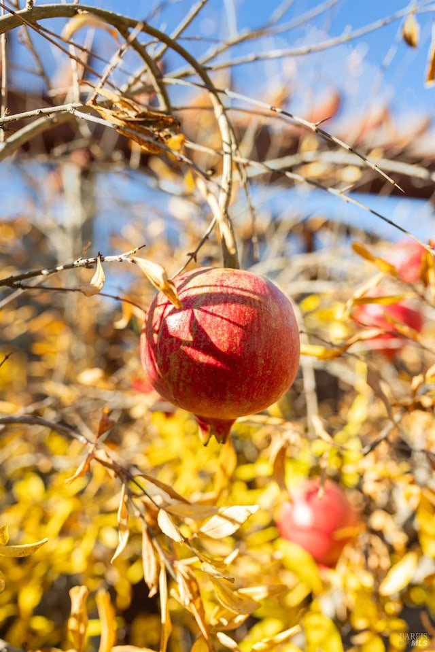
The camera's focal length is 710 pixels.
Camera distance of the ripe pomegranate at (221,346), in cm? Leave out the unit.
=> 37
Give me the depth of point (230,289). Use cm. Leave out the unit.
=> 38
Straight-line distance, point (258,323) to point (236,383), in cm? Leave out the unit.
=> 3
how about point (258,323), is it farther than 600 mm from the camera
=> No.
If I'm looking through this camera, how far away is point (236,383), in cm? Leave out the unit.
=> 37
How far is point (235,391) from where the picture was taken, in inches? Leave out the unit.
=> 15
